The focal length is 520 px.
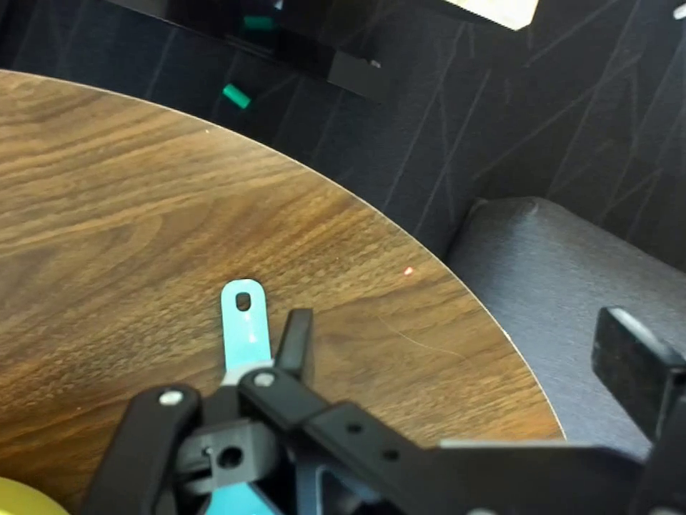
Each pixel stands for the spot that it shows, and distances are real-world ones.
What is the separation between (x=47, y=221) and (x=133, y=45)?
43.41 inches

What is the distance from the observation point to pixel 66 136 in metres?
0.254

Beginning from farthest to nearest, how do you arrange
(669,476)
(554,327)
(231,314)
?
(554,327), (231,314), (669,476)

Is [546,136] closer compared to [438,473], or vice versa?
[438,473]

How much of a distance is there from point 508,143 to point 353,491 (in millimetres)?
1399

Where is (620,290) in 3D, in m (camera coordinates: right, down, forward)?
(0.578, 0.068, 1.075)

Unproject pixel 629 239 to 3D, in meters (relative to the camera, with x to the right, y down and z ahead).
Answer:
(0.822, -0.050, 1.479)

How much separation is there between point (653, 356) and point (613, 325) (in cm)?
2.0

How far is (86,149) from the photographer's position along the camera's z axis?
0.840 feet

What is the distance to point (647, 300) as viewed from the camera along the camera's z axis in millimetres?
1095

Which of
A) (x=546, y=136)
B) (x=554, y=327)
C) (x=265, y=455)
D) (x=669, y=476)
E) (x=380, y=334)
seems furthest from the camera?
(x=546, y=136)

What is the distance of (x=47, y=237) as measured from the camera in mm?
259

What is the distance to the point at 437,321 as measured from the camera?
0.995 ft

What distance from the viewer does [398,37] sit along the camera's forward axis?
4.208ft

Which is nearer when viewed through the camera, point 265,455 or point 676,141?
point 265,455

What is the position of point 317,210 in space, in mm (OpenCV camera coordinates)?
(-13, -25, 281)

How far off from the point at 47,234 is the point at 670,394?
0.862 feet

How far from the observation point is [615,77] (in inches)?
54.91

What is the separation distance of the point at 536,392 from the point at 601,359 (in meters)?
0.183

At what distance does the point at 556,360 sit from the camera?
3.463 ft

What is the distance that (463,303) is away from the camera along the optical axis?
30.4cm

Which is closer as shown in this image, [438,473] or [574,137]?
[438,473]

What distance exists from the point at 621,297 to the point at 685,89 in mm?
759
